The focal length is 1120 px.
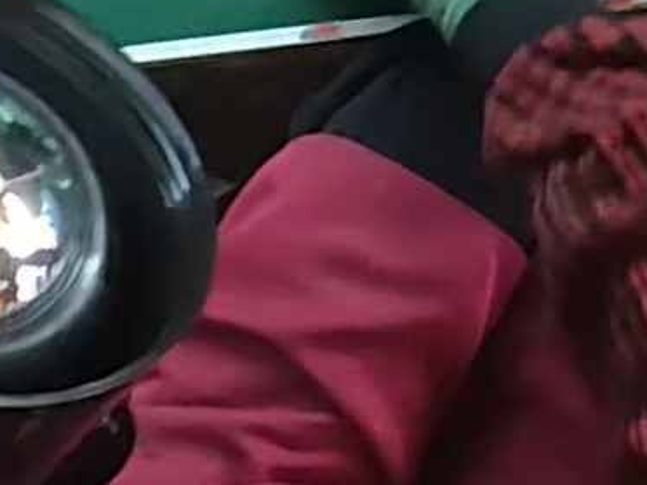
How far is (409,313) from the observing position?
51.5 cm

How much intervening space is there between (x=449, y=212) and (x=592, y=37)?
140 mm

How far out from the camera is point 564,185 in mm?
397

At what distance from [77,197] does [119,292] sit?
0.027m

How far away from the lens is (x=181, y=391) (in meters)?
0.534

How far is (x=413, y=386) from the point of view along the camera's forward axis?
55.6 cm

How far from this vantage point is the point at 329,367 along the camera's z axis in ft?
1.698

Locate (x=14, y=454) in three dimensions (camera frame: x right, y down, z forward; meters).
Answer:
(-0.075, 0.051, 0.278)

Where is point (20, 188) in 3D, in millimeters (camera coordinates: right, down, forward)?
(-77, -14, 284)

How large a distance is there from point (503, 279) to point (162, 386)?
0.175m

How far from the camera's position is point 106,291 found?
11.23 inches

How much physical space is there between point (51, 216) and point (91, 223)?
1.0cm

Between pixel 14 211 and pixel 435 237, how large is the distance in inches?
10.76

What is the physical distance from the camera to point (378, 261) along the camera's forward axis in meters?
0.523

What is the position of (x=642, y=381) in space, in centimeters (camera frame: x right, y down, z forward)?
(10.9, 4.7, 39.1)

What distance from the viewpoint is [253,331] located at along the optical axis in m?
0.522

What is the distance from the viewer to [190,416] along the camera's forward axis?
53.2 centimetres

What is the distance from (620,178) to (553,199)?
2.5cm
